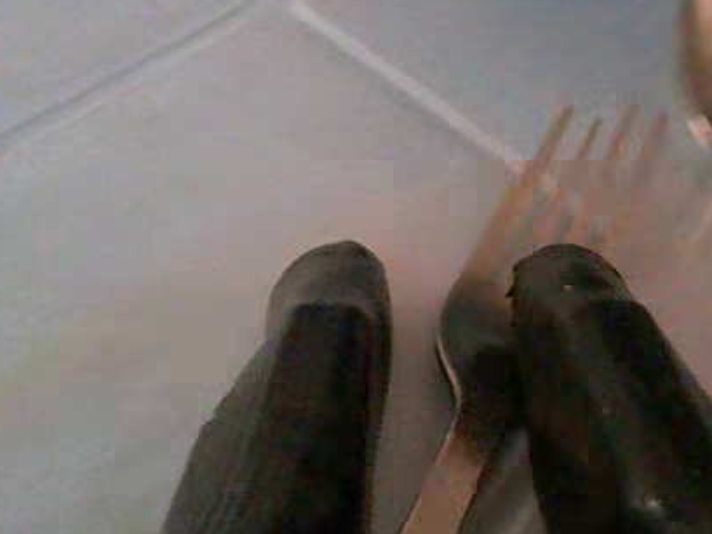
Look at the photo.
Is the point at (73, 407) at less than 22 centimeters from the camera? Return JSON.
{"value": true}
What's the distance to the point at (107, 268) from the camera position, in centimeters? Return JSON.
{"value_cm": 11.4}
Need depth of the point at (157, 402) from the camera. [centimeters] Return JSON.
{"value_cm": 10.0}
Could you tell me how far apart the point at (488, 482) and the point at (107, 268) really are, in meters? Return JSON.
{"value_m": 0.068}
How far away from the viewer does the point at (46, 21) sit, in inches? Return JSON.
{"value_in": 6.2}
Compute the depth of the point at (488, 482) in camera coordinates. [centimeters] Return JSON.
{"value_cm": 8.9}
